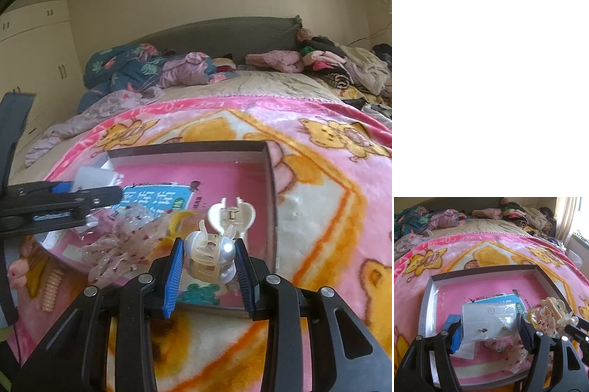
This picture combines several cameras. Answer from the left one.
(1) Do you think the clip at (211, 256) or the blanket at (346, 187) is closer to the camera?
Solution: the clip
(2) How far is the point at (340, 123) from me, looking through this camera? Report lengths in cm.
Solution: ~34.1 centimeters
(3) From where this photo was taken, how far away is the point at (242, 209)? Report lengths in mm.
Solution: ~159 millimeters
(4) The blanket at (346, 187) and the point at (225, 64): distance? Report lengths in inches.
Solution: ~64.0 inches
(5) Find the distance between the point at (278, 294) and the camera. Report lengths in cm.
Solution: ~5.9 centimeters
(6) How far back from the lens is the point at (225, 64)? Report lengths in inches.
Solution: ~52.6 inches
